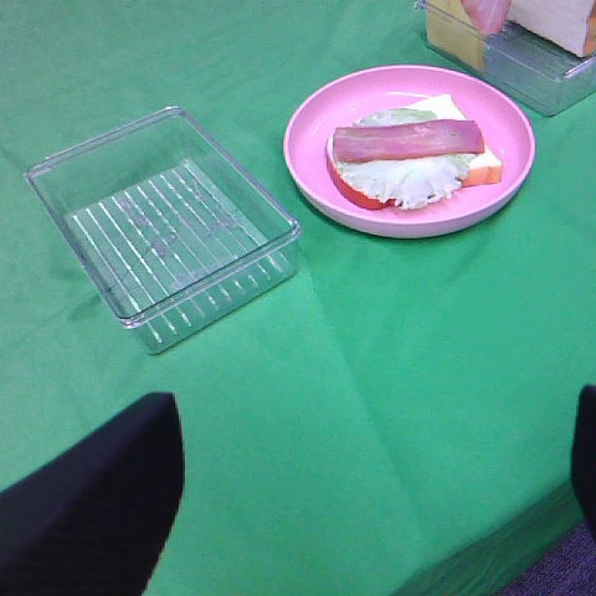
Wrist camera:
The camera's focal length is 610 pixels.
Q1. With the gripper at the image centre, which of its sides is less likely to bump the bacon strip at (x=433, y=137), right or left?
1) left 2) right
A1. 1

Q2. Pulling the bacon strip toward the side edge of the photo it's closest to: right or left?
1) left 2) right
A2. 2

